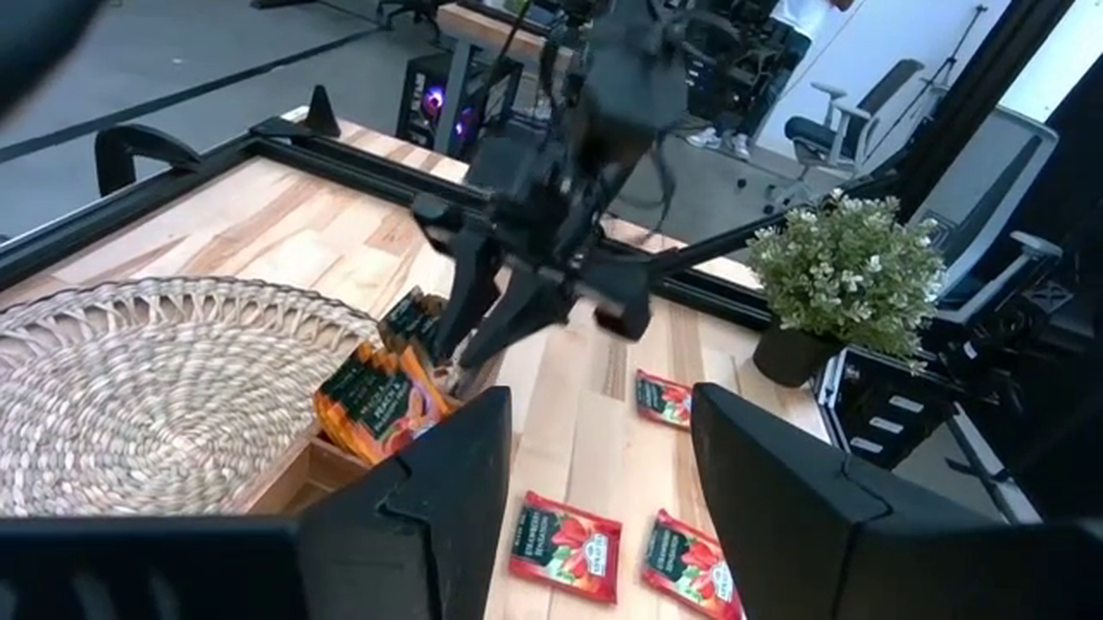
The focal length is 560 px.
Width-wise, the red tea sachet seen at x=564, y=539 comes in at 7.3cm.
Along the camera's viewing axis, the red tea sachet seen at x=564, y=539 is 38.9cm out.
